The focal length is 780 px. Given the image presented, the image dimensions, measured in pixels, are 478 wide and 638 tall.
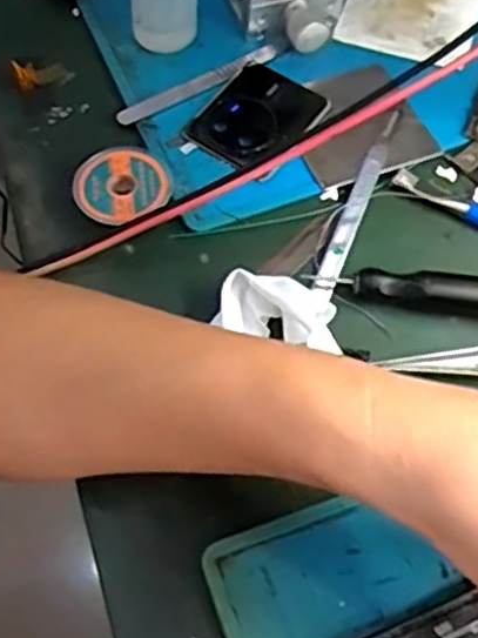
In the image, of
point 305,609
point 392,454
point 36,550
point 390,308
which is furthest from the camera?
point 36,550

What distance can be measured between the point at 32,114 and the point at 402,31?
0.682 ft

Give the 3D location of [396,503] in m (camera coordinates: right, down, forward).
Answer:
(0.045, 0.052, 0.230)

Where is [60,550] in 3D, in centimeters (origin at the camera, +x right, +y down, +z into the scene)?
(-23.0, 29.6, 101.7)

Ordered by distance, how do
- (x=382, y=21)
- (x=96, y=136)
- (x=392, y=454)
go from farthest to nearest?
(x=382, y=21) → (x=96, y=136) → (x=392, y=454)

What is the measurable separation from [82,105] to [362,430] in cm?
24.4

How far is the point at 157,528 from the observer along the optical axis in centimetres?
29.8

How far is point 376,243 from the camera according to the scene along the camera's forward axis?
14.24 inches

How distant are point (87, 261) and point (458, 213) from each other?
0.175 m

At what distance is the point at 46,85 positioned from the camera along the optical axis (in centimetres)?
39.9

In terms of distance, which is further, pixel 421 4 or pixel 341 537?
pixel 421 4

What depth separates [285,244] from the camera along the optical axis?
361 mm

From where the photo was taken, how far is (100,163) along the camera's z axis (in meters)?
0.363

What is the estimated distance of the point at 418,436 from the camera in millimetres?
229

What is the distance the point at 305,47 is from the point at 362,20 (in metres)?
0.043

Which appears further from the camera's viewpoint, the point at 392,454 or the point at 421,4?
the point at 421,4

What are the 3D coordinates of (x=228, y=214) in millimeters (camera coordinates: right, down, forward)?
(-5, -49, 363)

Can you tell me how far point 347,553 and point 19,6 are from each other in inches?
13.14

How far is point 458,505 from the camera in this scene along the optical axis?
22.4 cm

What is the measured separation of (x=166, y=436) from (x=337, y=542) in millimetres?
83

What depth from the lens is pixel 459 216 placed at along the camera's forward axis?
37.3 cm

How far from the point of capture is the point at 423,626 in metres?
0.282

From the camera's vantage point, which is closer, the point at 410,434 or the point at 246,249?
the point at 410,434
